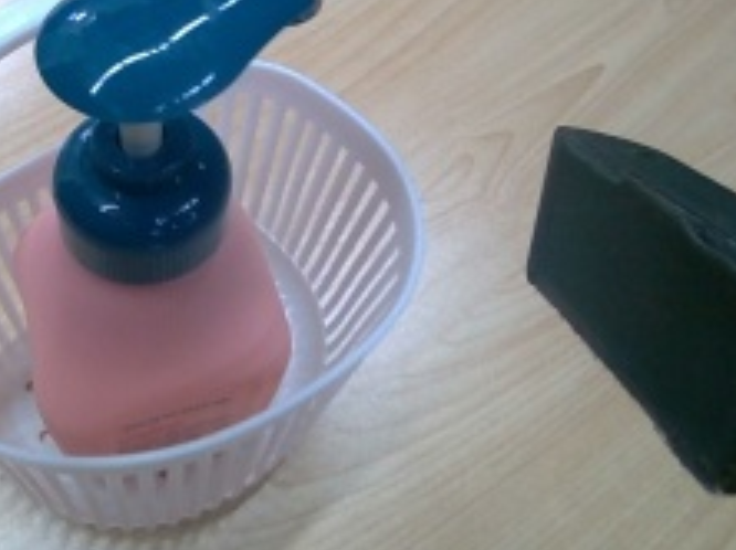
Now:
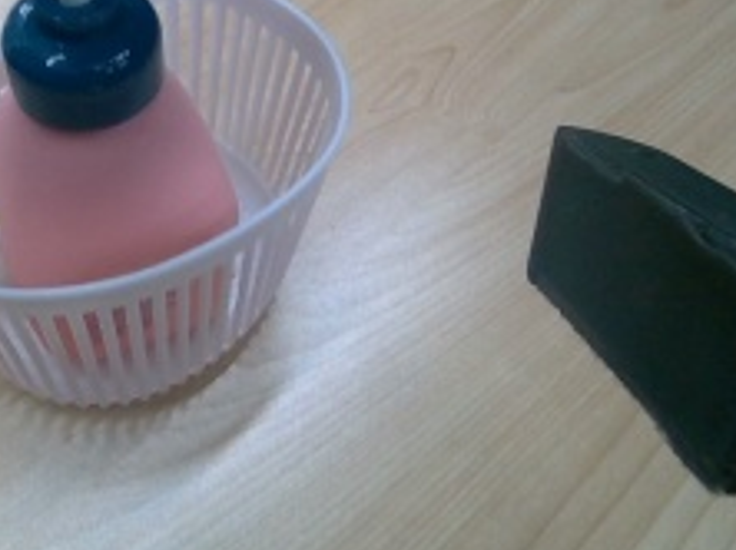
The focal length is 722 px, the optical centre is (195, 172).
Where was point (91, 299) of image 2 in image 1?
[131, 468]
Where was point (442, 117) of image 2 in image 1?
[497, 212]
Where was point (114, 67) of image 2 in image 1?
[178, 223]
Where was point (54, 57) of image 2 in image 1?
[110, 206]
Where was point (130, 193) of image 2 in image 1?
[182, 344]
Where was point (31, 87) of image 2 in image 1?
[81, 235]
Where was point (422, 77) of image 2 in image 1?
[477, 165]
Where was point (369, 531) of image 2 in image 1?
out of view
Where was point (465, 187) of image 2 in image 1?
[520, 294]
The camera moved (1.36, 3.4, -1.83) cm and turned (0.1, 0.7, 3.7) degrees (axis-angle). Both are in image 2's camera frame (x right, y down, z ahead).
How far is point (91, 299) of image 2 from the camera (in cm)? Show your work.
Match in image 1: (131, 468)
Lens distortion: small
Corrected for the turn = (131, 468) rotated by (-0.1, -0.7, -3.7) degrees = (141, 474)
Parallax in y = 474 - 299 = 175 px
Pixels from centre = 474 - 172 = 302 px
Depth = (focal length * move down - pixels from centre * move ahead) / parallax = (722 * 3.4 - 302 * (-1.83)) / 175 = (2454.8 - (-552.66)) / 175 = 3007.46 / 175 = 17.2 cm
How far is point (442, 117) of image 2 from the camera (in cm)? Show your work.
Match in image 1: (497, 212)
Lens distortion: small
Corrected for the turn = (497, 212) rotated by (-0.1, -0.7, -3.7) degrees = (489, 194)
Parallax in y = 194 - 117 = 77 px
Pixels from centre = 194 - 172 = 22 px
Depth = (focal length * move down - pixels from centre * move ahead) / parallax = (722 * 3.4 - 22 * (-1.83)) / 77 = (2454.8 - (-40.26)) / 77 = 2495.06 / 77 = 32.4 cm
